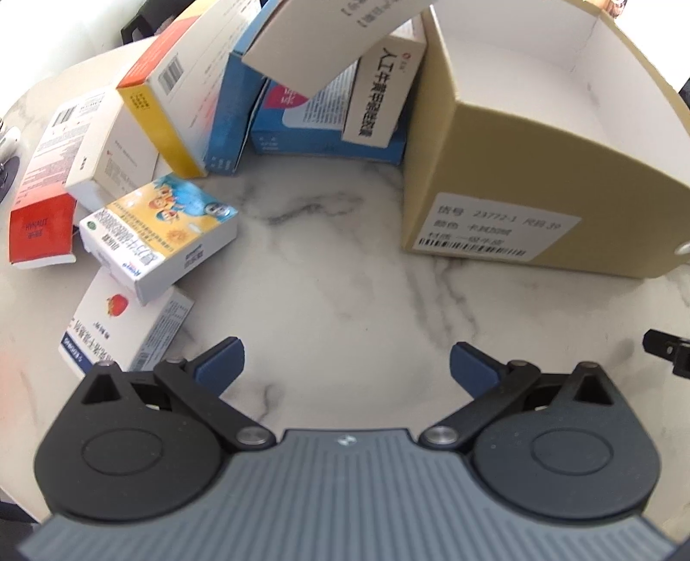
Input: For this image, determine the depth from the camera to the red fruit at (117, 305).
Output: I'd estimate 15.4 centimetres.
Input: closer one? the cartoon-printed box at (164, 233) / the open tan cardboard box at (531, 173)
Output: the open tan cardboard box
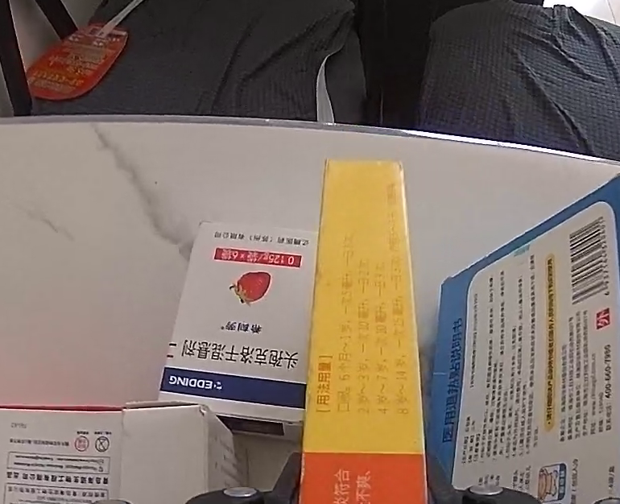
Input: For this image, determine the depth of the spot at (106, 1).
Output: I'd estimate 100.6 centimetres.
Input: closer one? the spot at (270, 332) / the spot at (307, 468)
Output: the spot at (307, 468)
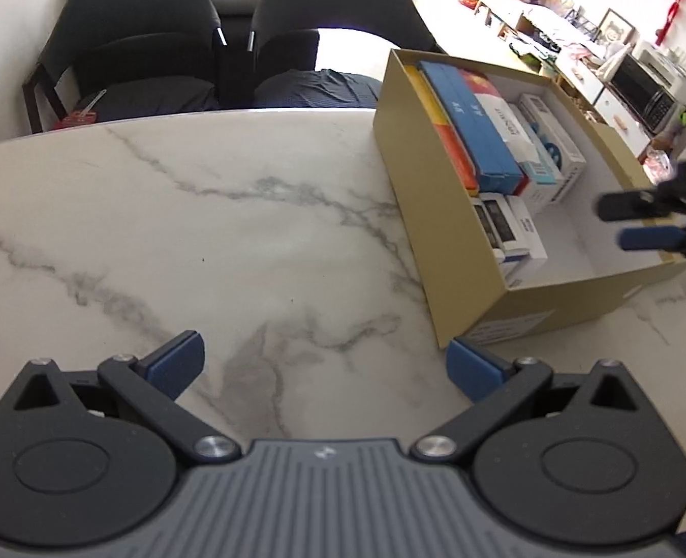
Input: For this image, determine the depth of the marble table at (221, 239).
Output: I'd estimate 32.9 centimetres.
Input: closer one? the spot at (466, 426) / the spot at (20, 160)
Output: the spot at (466, 426)
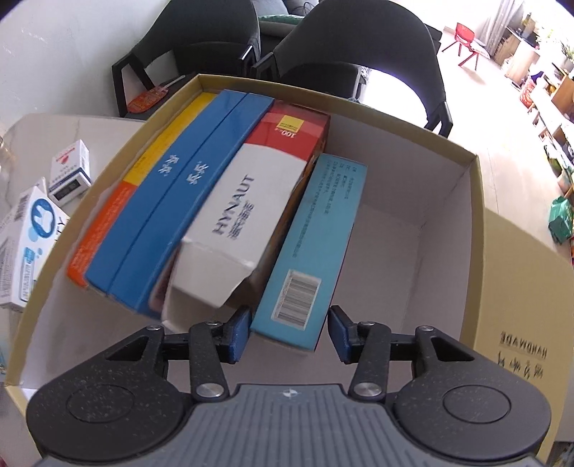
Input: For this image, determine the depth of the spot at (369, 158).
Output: I'd estimate 20.4 centimetres.
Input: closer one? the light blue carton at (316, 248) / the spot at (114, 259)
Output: the spot at (114, 259)
